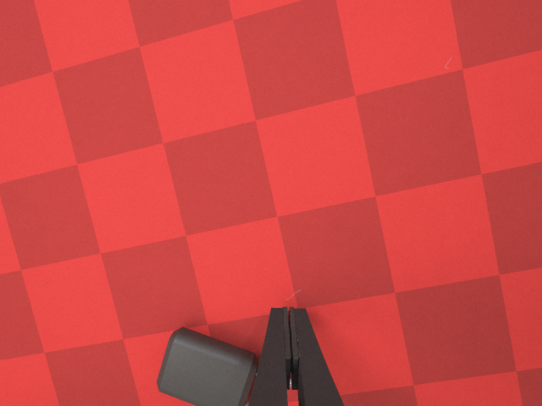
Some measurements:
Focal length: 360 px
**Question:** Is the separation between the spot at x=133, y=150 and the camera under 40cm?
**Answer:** Yes

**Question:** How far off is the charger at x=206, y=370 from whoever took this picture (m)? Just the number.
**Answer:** 0.165

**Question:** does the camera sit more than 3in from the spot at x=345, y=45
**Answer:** Yes

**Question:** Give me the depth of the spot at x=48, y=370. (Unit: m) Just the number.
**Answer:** 0.191

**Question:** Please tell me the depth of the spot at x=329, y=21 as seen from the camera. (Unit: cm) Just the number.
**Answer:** 15.7

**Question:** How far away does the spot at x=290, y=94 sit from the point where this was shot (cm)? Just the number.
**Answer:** 16.2

